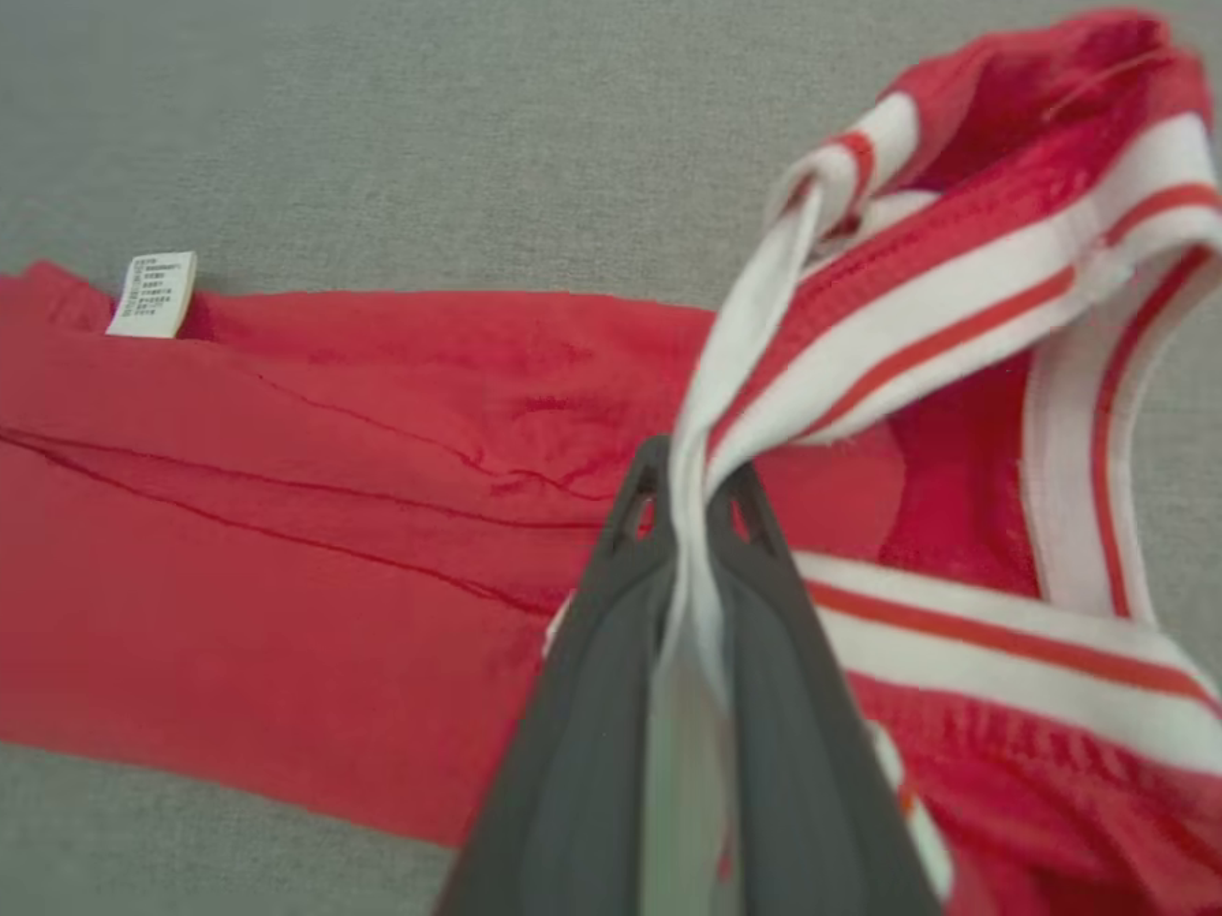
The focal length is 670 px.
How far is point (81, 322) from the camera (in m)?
0.21
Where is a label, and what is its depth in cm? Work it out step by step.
Position in the image: (163, 272)
Opposite edges: (141, 336), (170, 252)
Size in the image = sqrt((170 - 141)^2 + (336 - 252)^2) = 89 px
True size: about 2.9 cm
Depth = focal length * true size / size in the image = 670 * 2.9 / 89 = 21.8 cm
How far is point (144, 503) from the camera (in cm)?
19.7
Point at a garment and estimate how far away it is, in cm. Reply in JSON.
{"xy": [230, 559], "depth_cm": 19.1}
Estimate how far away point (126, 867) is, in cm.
17.8
